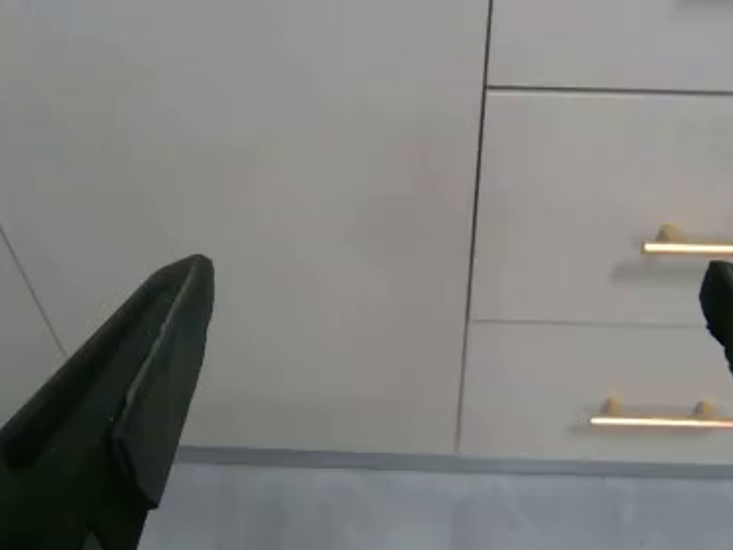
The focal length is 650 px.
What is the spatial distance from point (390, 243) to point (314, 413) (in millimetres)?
293

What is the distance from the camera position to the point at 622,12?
16.75 inches

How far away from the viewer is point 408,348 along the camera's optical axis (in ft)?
2.266

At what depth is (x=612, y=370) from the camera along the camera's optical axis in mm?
687

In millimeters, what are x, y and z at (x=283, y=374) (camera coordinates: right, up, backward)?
(-92, -111, -735)

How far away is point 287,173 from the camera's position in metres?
0.546

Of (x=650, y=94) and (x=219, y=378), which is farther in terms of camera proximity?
(x=219, y=378)

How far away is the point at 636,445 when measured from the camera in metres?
0.789

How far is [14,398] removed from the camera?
780 mm

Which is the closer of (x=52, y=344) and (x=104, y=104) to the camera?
(x=104, y=104)

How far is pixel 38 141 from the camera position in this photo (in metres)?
0.539

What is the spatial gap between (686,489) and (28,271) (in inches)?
30.43

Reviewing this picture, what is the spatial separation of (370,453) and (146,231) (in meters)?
0.404

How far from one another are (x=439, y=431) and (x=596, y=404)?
0.193m

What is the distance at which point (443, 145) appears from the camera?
51.3 centimetres

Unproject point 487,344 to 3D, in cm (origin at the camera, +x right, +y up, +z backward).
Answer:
(12.7, -7.3, -67.3)

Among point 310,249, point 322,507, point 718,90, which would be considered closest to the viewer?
point 718,90

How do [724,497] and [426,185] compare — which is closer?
[426,185]

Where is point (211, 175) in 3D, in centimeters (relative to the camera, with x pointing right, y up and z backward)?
(-12.8, 8.2, -55.3)

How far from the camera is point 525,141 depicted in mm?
496

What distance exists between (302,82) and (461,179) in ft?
0.486

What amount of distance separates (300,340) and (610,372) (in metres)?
0.337

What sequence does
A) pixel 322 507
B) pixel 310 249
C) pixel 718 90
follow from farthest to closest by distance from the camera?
1. pixel 322 507
2. pixel 310 249
3. pixel 718 90
